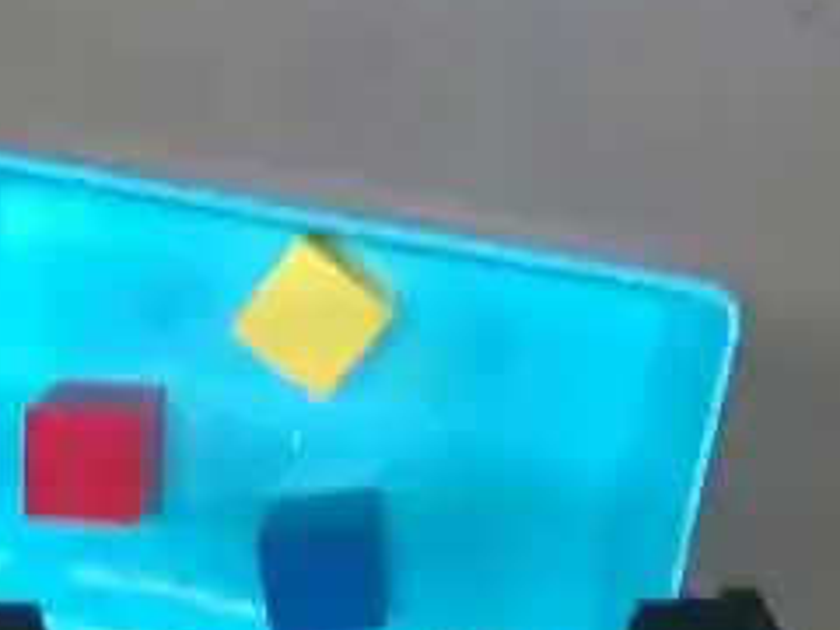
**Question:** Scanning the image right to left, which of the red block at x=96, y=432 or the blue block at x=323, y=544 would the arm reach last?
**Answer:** The red block.

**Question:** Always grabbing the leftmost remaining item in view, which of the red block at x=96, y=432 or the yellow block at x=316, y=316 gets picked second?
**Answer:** The yellow block.

